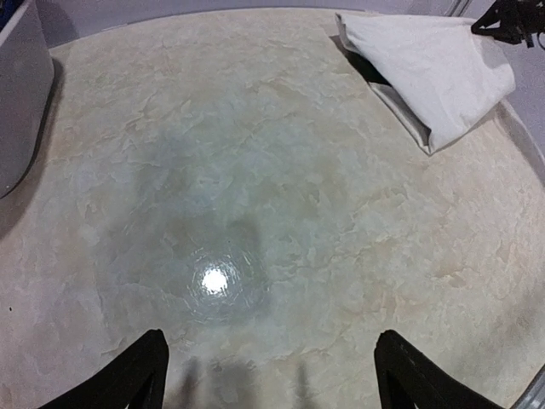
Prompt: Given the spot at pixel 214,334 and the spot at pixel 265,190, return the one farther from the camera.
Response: The spot at pixel 265,190

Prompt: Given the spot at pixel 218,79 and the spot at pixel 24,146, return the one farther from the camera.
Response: The spot at pixel 218,79

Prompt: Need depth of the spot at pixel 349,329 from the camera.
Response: 234 mm

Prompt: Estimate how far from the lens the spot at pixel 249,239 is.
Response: 256 mm

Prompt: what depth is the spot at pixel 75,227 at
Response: 231 mm

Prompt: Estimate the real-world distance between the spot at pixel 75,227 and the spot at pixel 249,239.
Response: 167 mm

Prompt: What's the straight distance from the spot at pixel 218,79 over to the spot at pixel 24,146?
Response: 240 mm

